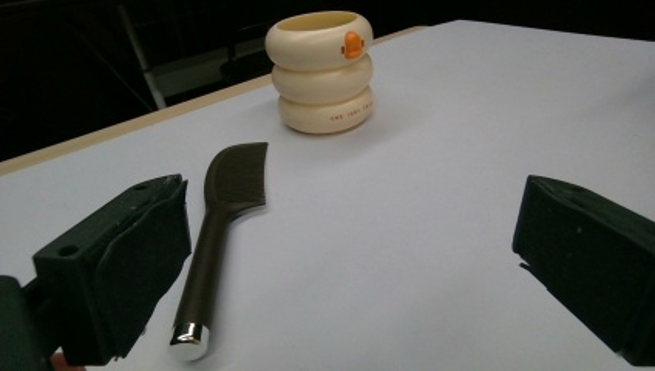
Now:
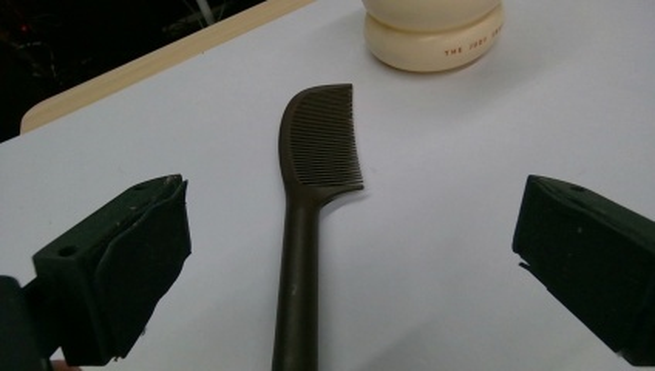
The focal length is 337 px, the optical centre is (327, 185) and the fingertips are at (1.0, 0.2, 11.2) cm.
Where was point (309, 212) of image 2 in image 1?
[222, 221]
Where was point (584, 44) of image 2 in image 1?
[430, 115]
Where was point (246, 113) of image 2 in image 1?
[182, 163]
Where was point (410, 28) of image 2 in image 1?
[305, 102]
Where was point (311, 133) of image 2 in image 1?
[233, 170]
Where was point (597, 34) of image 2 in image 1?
[438, 110]
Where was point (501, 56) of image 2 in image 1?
[374, 124]
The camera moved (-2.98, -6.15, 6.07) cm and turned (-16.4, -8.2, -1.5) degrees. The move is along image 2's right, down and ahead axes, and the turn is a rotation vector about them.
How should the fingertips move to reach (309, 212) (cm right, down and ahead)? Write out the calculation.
Same point in image 1: (222, 221)
Lens distortion: small
Without the rotation = (222, 221) rotated by (16.4, 8.2, 1.5) degrees = (273, 122)
Parallax in y = 122 - 212 = -90 px
Pixels from centre = 122 - 185 = -63 px
Depth = (focal length × move down - pixels from centre × move ahead) / parallax = (337 × (-6.15) - (-63) × 6.07) / (-90) = (-2072.55 - (-382.41)) / (-90) = -1690.14 / (-90) = 18.8 cm
Right of the camera = (x - centre x) × depth / focal length = (309 - 327) × 18.8 / 337 = -1.0 cm
Down from the camera = (y - centre y) × depth / focal length = (212 - 185) × 18.8 / 337 = 1.5 cm
From the fingertips = (right, down, depth) - fingertips = (-1.0, 1.5, 18.8) - (1.0, 0.2, 11.2) = (-2.0, 1.3, 7.6) cm
Is that point where the fingertips would close? no
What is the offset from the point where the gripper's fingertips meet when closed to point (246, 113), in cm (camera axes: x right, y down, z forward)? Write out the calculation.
Same point in image 1: (182, 163)
Lens distortion: small
Without the rotation = (182, 163) rotated by (16.4, 8.2, 1.5) degrees = (231, 62)
Parallax in y = 62 - 113 = -51 px
Pixels from centre = 62 - 185 = -123 px
Depth = (focal length × move down - pixels from centre × move ahead) / parallax = (337 × (-6.15) - (-123) × 6.07) / (-51) = (-2072.55 - (-746.61)) / (-51) = -1325.94 / (-51) = 26.0 cm
Right of the camera = (x - centre x) × depth / focal length = (246 - 327) × 26.0 / 337 = -6.2 cm
Down from the camera = (y - centre y) × depth / focal length = (113 - 185) × 26.0 / 337 = -5.6 cm
From the fingertips = (right, down, depth) - fingertips = (-6.2, -5.6, 26.0) - (1.0, 0.2, 11.2) = (-7.2, -5.8, 14.8) cm
Is that point where the fingertips would close? no
